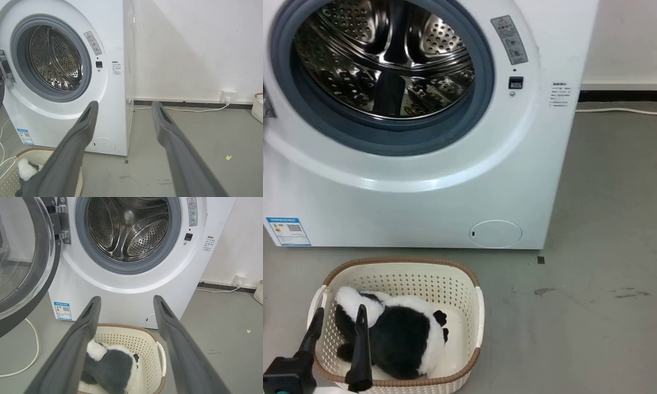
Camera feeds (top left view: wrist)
Question: I need the actual distance from the socket at column 229, row 95 to the spot at pixel column 32, row 108, not the on-screen one. Reply in plain English.
Answer: Approximately 122.3cm.

Question: How far back is the socket at column 229, row 95 relative to the spot at pixel column 32, row 108, as seen by the camera? Reply in plain English.
Answer: The socket at column 229, row 95 sits 40.6cm further back.

Question: Compute the depth difference, the spot at pixel column 84, row 72 minus the spot at pixel column 74, row 9. Reply in plain English.
Answer: By about 9.1cm.

Question: Could you tell me how far apart the spot at pixel column 84, row 72 and the spot at pixel column 81, row 91 really are? Reply in plain English.
Answer: The distance is about 8.7cm.

